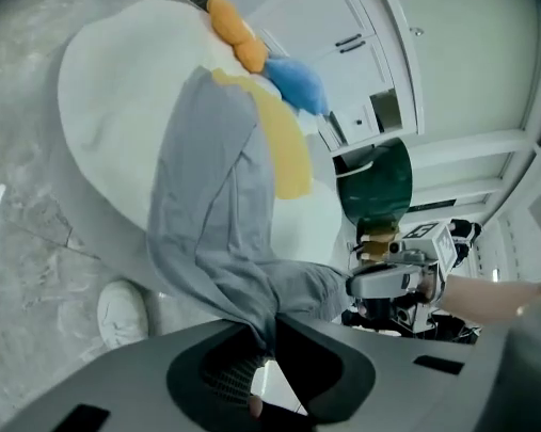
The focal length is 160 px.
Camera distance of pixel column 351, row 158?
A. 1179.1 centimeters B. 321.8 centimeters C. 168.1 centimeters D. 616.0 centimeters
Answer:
C
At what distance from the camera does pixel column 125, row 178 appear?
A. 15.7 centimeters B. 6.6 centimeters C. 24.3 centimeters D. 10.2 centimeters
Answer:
A
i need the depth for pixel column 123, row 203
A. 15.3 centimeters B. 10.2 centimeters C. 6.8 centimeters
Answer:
A
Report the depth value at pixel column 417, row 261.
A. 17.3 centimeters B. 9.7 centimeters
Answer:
A
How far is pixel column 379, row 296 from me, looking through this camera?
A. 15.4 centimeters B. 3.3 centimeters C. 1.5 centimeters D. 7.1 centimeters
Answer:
A
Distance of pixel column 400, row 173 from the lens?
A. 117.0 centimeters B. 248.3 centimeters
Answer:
A
